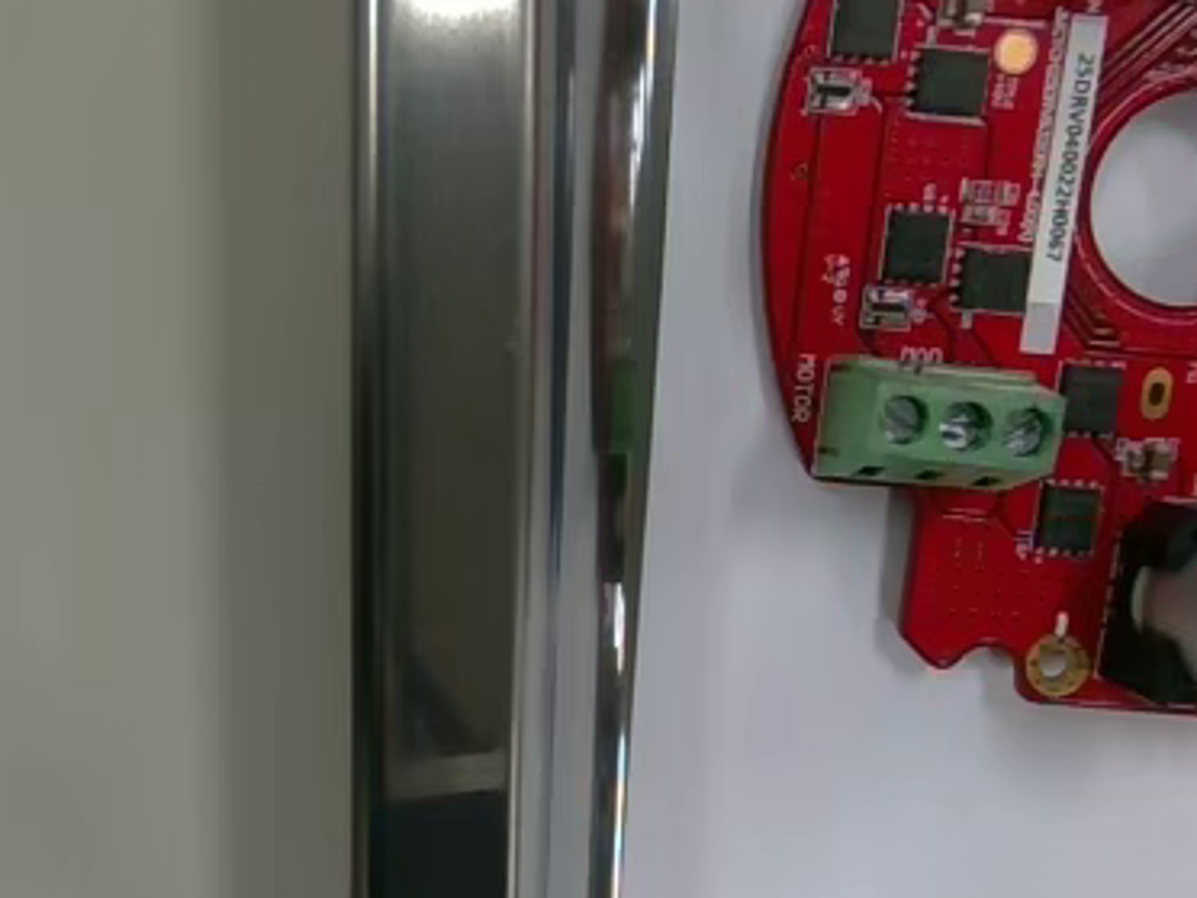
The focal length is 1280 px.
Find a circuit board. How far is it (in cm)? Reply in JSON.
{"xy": [941, 120], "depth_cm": 11.3}
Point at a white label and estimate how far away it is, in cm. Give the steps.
Pixel: (1085, 43)
Endpoints: (1035, 353), (1089, 16)
Span in the image = sqrt((1089 - 1035)^2 + (353 - 16)^2) = 341 px
Actual span ≈ 3.0 cm
Depth = focal length * actual span / span in the image = 1280 * 3.0 / 341 = 11.3 cm
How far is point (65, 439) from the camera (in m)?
0.109
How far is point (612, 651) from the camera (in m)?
0.119
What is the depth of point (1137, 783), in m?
0.129
